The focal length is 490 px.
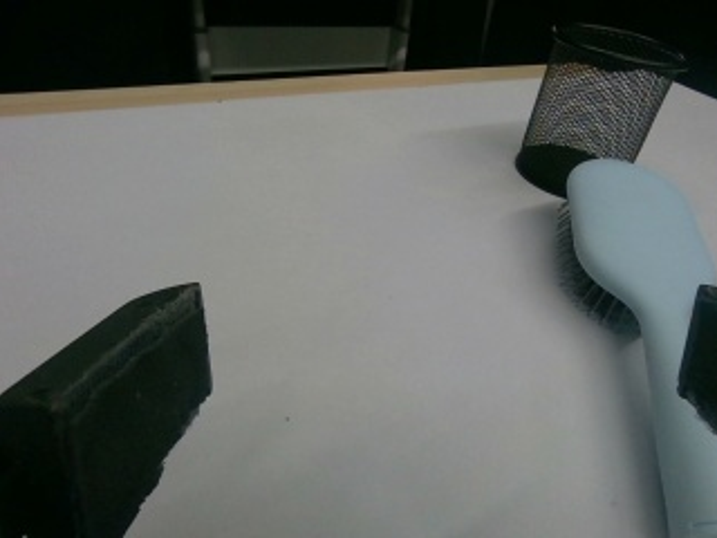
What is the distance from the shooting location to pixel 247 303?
228 mm

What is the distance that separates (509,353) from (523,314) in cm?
3.0

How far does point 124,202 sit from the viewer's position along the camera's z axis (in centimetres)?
27.8

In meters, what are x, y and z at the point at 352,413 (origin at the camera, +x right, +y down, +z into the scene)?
(-0.002, 0.056, 0.188)

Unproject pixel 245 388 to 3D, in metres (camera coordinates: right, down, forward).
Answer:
(-0.043, 0.046, 0.192)

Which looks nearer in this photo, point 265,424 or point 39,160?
point 265,424

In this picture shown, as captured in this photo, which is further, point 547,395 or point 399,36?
point 399,36

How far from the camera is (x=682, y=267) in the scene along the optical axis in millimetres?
220

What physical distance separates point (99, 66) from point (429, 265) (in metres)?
1.463

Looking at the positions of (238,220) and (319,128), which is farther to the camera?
(319,128)

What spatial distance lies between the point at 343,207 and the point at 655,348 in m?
0.184

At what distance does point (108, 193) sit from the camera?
283 millimetres

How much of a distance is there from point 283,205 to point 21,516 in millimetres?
244

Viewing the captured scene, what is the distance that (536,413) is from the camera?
7.70 inches

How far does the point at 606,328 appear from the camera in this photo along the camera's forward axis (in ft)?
0.783

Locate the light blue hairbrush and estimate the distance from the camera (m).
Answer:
(653, 294), 0.209 m

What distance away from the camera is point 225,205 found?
0.287 m

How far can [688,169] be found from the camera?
404 millimetres
